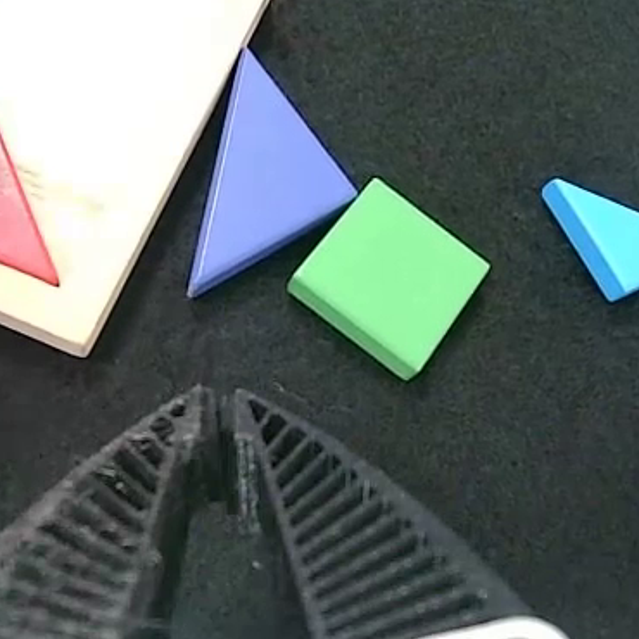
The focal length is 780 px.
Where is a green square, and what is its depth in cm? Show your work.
Position in the image: (392, 275)
Opposite edges: (328, 231), (452, 326)
Size in the image = sqrt((452 - 328)^2 + (326 - 231)^2) = 156 px
Actual size ≈ 3.5 cm
Depth = focal length * actual size / size in the image = 780 * 3.5 / 156 = 17.5 cm
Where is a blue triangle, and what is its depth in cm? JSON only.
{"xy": [619, 239], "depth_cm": 19.9}
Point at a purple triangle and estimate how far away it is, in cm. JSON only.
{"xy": [259, 177], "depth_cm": 18.2}
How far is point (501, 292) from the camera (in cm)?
19.4
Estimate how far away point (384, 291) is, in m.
0.178
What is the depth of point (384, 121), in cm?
20.5
